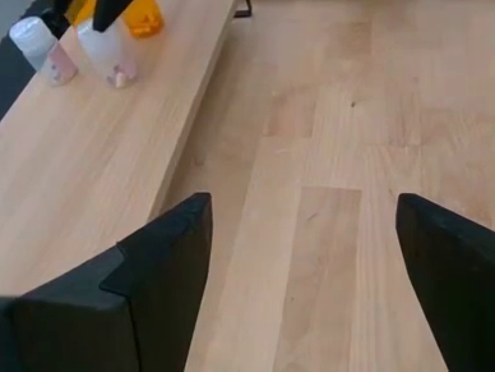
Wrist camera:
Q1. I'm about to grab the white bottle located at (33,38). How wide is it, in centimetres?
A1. 3.2 cm

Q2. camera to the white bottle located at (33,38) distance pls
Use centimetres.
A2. 37.4 cm

